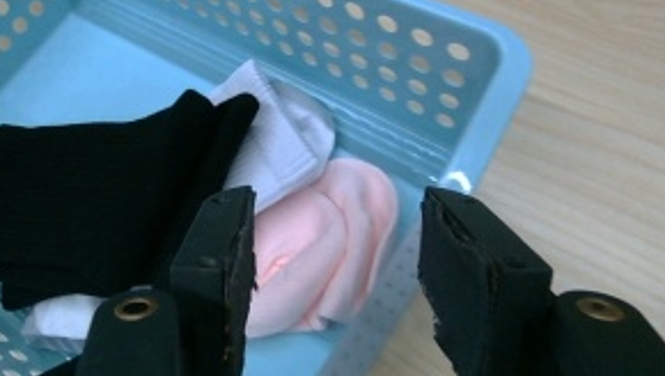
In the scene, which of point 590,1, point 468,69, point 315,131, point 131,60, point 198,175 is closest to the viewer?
point 468,69

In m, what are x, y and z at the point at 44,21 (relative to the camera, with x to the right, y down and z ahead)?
(-0.182, -0.106, 0.303)

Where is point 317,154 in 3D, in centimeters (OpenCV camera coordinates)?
(-0.7, -1.5, 22.2)

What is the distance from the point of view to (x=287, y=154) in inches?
8.81

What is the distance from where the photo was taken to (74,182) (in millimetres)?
228

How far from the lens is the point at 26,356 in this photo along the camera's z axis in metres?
0.214

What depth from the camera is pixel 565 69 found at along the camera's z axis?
258 millimetres

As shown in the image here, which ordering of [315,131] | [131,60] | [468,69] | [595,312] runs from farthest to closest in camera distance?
[131,60] > [315,131] > [468,69] > [595,312]

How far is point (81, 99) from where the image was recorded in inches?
11.37

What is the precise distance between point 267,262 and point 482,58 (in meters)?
0.122

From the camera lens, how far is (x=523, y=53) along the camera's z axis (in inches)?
6.58

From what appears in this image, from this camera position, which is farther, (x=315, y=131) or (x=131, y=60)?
(x=131, y=60)

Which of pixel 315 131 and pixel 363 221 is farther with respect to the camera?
pixel 315 131

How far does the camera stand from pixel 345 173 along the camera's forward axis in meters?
0.235

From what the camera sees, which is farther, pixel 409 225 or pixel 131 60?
pixel 131 60

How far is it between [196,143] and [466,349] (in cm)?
16.0

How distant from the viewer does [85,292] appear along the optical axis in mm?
208

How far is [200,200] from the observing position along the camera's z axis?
212 millimetres

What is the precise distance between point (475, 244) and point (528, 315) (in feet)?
0.044

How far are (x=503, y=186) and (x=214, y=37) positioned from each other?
0.587ft

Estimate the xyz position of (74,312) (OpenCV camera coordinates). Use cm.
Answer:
(-11.2, 5.4, 20.8)

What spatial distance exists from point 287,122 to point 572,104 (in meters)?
0.139
